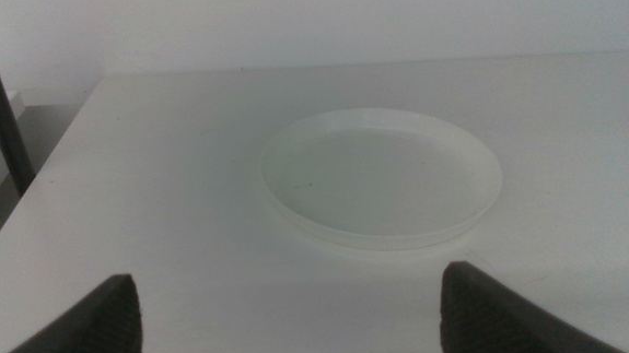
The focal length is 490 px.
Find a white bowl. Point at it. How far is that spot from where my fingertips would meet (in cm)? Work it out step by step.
Where the fingertips would meet: pixel (299, 298), depth: about 11.9 cm
White bowl: pixel (380, 177), depth: about 40.7 cm
Forward = object depth - fingertip depth = 40.7 - 11.9 = 28.8 cm
Right of the fingertips: about 7.5 cm
Down from the fingertips: about -3.0 cm
Straight-line distance = sqrt(forward^2 + right^2 + down^2) = sqrt(28.8^2 + 7.5^2 + (-3.0)^2) = 29.9 cm
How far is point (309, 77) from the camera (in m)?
0.61
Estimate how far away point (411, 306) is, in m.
0.29
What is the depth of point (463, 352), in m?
0.11
